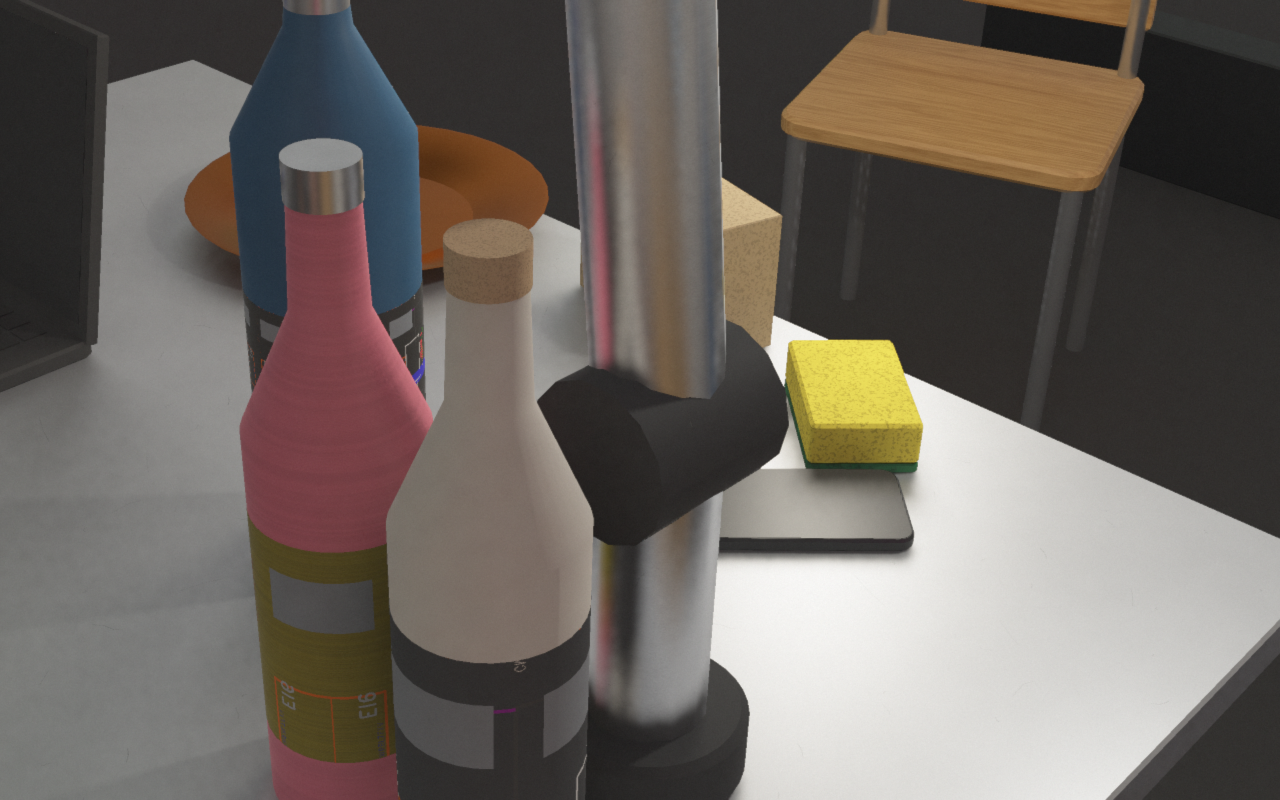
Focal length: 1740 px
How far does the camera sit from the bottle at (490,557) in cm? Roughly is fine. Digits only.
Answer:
61
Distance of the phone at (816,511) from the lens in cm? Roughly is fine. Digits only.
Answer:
97
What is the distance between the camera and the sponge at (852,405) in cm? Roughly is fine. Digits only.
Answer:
102
